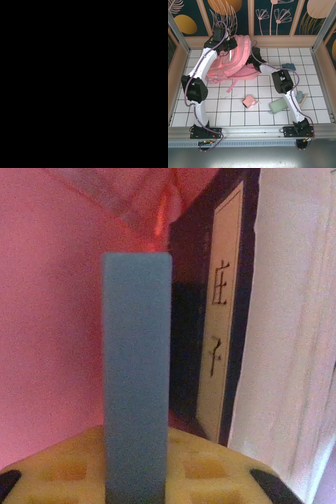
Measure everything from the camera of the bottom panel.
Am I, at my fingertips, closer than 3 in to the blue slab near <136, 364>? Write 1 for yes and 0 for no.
1

